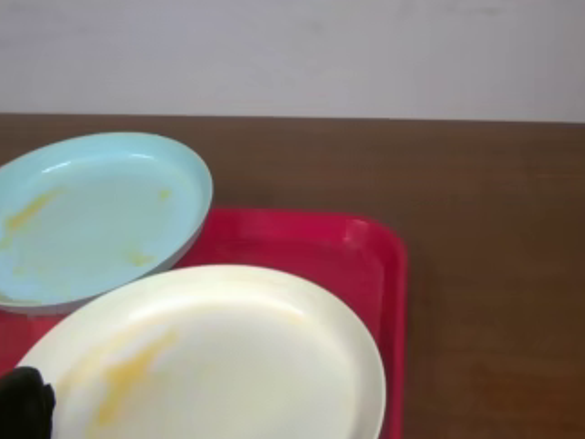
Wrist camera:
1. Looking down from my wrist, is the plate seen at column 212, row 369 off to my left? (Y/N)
Y
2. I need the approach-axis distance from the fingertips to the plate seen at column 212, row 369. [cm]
17.9cm forward.
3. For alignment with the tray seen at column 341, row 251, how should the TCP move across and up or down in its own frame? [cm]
Go 0.9cm right and 14.6cm down.
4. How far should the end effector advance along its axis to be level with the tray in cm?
Approximately 29.0cm.
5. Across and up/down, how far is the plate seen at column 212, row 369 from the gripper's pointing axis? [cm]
You'd move 6.3cm left and 15.5cm down.
